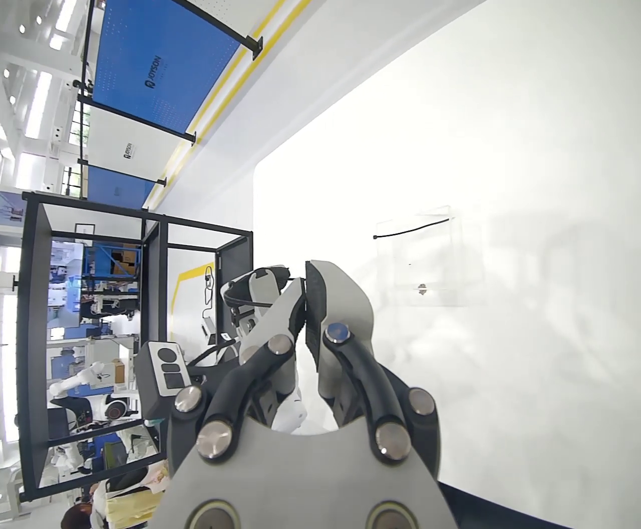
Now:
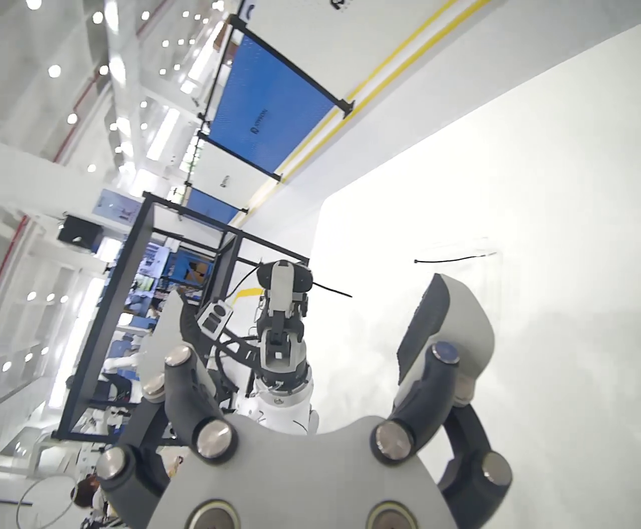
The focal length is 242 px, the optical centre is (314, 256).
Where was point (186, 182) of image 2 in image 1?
[80, 159]
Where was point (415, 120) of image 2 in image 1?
[336, 59]
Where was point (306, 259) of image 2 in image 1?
[249, 233]
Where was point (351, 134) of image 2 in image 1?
[266, 77]
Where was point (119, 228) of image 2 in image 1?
[14, 232]
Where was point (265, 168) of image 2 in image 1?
[174, 128]
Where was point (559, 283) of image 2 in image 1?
[517, 244]
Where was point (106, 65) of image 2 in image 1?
out of view
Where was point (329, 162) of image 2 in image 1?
[250, 114]
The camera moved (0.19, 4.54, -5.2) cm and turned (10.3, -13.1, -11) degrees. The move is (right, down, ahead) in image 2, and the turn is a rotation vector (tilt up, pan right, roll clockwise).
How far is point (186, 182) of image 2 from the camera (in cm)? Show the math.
Same point in image 1: (80, 159)
Lens distortion: too large to triangulate
Depth ≈ 398.1 cm
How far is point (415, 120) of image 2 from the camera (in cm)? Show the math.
Same point in image 1: (336, 59)
Lens distortion: too large to triangulate
Depth ≈ 157.2 cm
